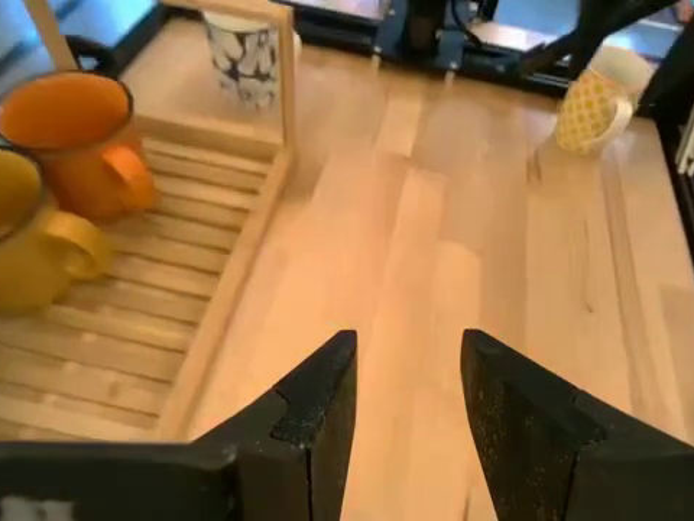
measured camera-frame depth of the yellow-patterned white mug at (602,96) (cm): 53
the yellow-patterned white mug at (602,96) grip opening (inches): 3
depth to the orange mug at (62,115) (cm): 43
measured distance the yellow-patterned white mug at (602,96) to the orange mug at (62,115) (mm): 566
